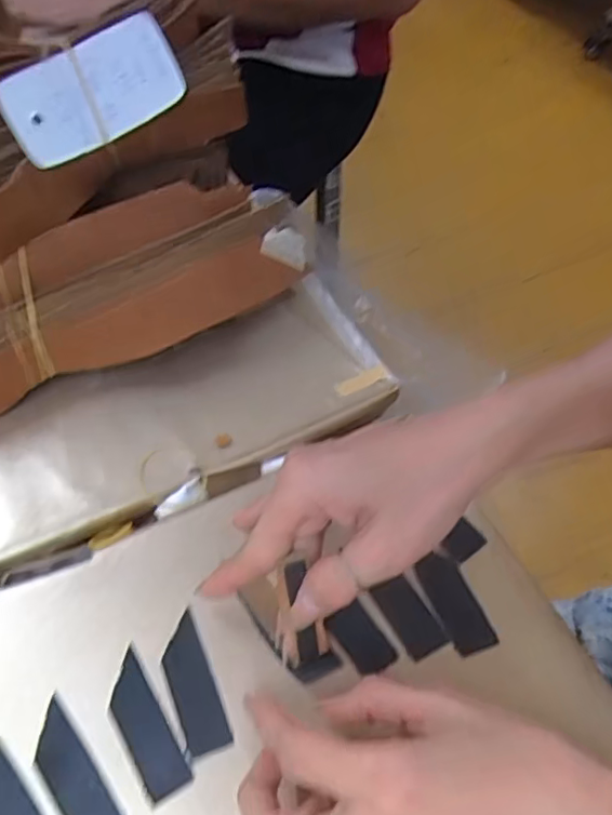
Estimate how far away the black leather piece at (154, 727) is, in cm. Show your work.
Edges: (125, 652), (189, 783)
True size ≈ 6.8 cm
Size in pixels = sqrt((189 - 125)^2 + (783 - 652)^2) = 146 px
Focal length ≈ 630 px
Depth = focal length * true size / size in pixels = 630 * 6.8 / 146 = 29.3 cm
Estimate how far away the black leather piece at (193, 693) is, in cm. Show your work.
Edges: (182, 615), (225, 747)
True size ≈ 6.7 cm
Size in pixels = sqrt((225 - 182)^2 + (747 - 615)^2) = 139 px
Depth = focal length * true size / size in pixels = 630 * 6.7 / 139 = 30.4 cm
